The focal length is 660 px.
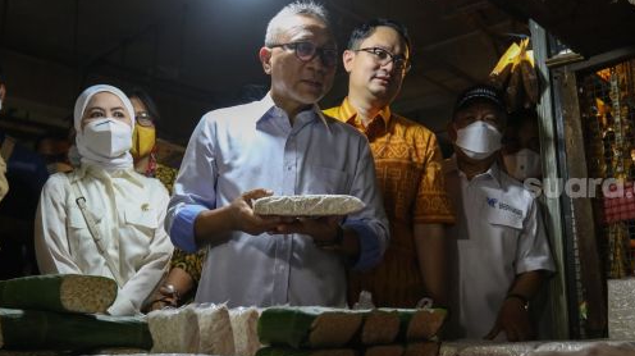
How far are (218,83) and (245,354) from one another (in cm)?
884

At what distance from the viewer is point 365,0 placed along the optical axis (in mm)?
7459

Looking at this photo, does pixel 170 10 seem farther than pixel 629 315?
Yes

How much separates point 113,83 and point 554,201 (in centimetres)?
725

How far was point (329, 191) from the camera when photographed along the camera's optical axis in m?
2.54

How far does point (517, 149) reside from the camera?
156 inches

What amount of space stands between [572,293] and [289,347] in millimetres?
2504

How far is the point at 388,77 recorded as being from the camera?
10.6 ft

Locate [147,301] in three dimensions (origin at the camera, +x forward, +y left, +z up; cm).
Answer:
(283, 73, -53)

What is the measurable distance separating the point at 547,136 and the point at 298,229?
2040mm

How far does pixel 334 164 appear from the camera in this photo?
260 cm

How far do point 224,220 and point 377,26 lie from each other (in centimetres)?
155

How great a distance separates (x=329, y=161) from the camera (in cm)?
260

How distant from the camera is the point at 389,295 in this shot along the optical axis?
2938 millimetres

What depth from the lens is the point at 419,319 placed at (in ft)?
5.40

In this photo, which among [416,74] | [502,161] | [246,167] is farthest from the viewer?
[416,74]

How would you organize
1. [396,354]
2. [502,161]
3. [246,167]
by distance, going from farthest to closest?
[502,161] > [246,167] > [396,354]

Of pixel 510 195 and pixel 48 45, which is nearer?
pixel 510 195

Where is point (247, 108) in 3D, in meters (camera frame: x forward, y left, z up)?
(2.73, 0.29, 0.29)

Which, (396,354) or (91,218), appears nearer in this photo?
(396,354)

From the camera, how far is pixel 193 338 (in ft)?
5.33

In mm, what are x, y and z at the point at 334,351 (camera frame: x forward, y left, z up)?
(1437, -38, -378)

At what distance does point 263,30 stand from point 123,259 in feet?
19.6
